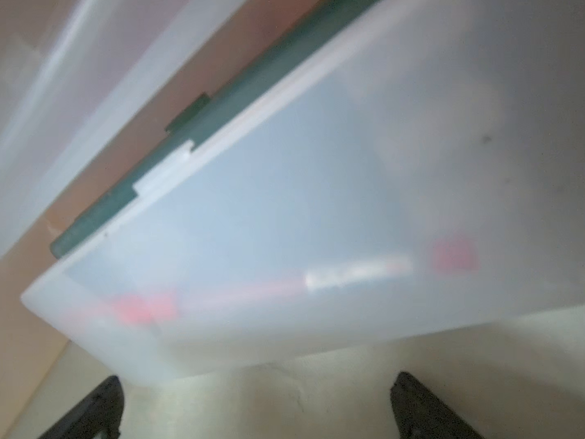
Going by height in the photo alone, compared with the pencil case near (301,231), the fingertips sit lower.
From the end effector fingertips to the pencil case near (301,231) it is 5.6 cm.
